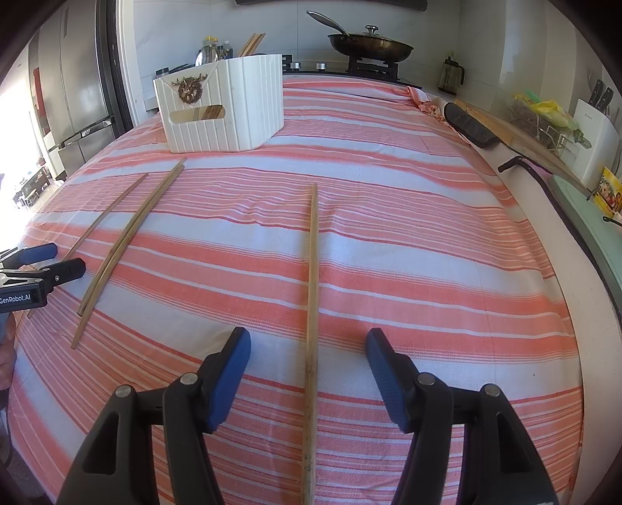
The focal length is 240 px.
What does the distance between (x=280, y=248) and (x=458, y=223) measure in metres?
0.16

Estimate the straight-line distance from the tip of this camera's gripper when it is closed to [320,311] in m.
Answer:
0.01

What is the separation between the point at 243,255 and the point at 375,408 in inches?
4.82

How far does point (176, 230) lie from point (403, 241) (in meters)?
0.18

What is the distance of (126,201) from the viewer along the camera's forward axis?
20.9 cm

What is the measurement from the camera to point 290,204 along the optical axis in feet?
0.63

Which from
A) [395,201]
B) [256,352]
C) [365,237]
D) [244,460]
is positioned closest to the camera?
[244,460]

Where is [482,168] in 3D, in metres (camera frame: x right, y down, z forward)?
(0.253, -0.145, 0.253)

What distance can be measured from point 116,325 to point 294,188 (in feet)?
0.60

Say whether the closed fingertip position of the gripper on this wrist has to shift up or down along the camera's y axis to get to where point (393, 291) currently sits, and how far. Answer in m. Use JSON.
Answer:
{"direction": "up", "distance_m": 0.022}

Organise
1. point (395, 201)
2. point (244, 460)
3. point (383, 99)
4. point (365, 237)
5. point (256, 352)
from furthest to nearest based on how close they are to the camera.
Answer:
1. point (383, 99)
2. point (395, 201)
3. point (365, 237)
4. point (256, 352)
5. point (244, 460)

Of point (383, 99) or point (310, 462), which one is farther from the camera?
point (383, 99)

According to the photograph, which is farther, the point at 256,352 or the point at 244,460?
the point at 256,352

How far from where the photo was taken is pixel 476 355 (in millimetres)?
108

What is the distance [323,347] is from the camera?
11.8 cm

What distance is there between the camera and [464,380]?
3.95 inches

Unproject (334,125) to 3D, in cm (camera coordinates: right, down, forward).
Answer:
(4.4, -22.4, 32.3)

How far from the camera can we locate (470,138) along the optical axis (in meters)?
0.30

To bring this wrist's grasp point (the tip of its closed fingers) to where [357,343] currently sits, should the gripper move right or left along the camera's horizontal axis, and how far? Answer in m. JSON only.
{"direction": "right", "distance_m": 0.025}

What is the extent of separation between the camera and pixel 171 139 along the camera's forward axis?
0.26m

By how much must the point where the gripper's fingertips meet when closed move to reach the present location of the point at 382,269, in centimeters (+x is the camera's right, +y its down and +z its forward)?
(4.8, -3.6, 2.0)

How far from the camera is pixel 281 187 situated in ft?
0.68

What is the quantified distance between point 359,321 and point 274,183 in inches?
5.88

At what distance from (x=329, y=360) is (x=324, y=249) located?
75mm

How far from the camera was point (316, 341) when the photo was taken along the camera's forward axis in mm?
120

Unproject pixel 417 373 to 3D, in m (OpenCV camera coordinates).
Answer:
(0.042, 0.040, 0.077)
